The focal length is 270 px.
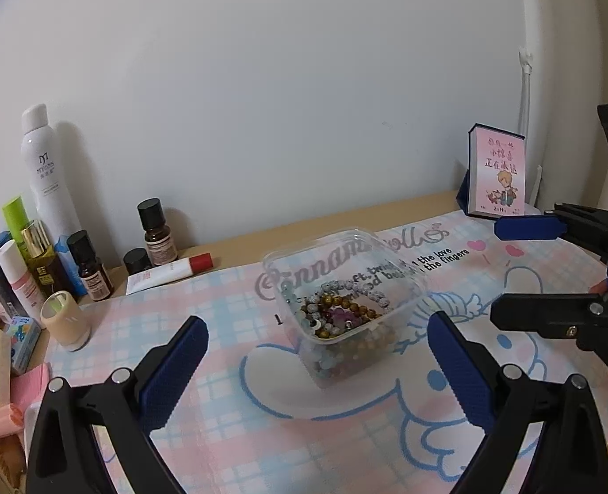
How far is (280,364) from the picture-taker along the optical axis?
7.85 inches

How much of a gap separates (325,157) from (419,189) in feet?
0.71

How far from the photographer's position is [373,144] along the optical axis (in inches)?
15.81

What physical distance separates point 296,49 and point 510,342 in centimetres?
41.7

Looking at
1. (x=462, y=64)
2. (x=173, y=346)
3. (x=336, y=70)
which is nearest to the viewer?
(x=173, y=346)

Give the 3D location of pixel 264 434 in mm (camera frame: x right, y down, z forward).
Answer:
(-28, 125, 149)

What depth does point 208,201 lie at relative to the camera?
34.8 centimetres

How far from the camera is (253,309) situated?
0.820ft

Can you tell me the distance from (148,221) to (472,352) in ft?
1.06

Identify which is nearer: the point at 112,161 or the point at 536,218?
the point at 536,218

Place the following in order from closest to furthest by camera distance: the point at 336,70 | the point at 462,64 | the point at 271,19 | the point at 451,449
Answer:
the point at 451,449 → the point at 271,19 → the point at 336,70 → the point at 462,64

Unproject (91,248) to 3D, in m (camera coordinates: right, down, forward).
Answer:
(-0.246, 0.003, 0.244)

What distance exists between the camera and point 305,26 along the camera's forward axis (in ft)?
0.90

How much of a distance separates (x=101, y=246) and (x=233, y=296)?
0.724ft

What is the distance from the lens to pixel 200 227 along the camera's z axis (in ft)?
1.18

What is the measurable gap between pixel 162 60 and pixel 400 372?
0.40m

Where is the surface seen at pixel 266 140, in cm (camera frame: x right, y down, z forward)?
(-5.0, -14.0, 33.9)

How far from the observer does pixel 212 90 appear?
0.28 m

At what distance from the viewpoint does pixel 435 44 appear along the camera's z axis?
0.34 m

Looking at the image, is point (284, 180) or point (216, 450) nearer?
point (216, 450)

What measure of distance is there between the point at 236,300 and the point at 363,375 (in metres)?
0.14

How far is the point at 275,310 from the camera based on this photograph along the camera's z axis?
249mm

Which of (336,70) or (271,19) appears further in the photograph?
(336,70)
